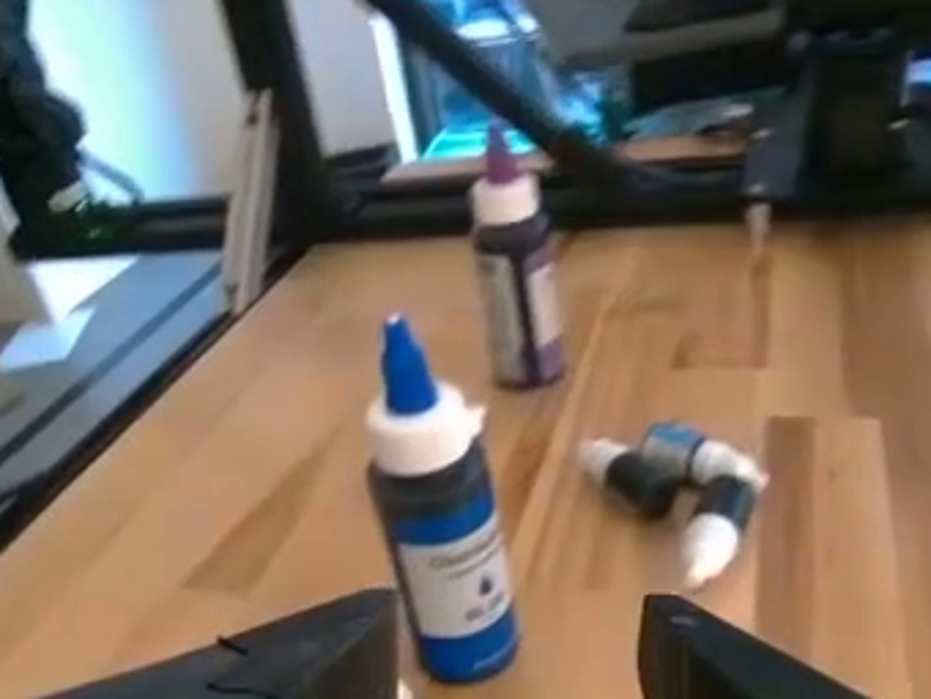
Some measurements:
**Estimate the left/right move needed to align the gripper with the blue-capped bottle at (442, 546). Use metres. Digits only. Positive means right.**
-0.012

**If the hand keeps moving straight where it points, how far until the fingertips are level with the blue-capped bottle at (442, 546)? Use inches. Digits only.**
5.1

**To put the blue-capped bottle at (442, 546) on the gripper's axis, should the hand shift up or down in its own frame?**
down

